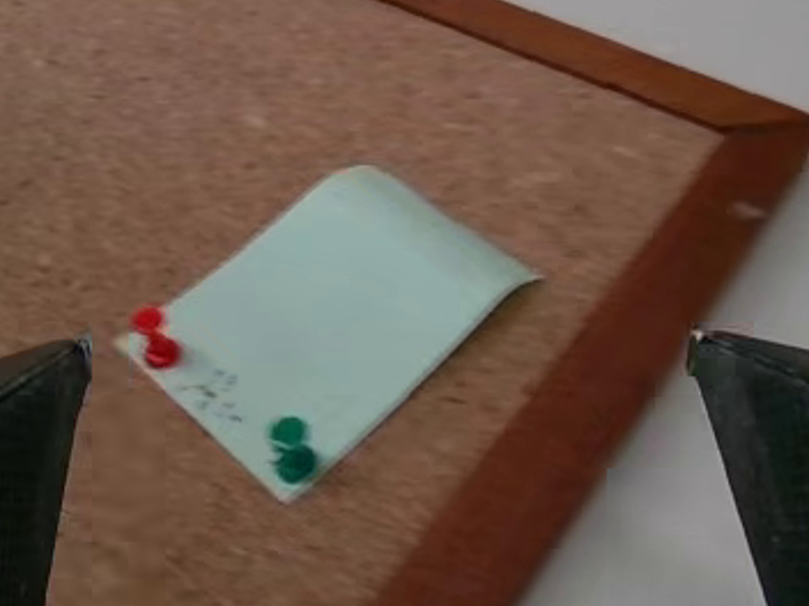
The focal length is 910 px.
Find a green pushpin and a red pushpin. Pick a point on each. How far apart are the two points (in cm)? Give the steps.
Green pushpin: at (293, 453), depth ≈ 15.9 cm
Red pushpin: at (155, 336), depth ≈ 17.6 cm
Offset in the image plane ≈ 3.3 cm
Depth offset = 17.6 - 15.9 = 1.7 cm
Total distance = sqrt(offset in the image plane^2 + depth offset^2) = sqrt(3.3^2 + 1.7^2) = 3.7 cm
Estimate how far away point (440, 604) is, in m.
0.142
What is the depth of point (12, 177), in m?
0.215
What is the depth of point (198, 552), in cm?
15.1
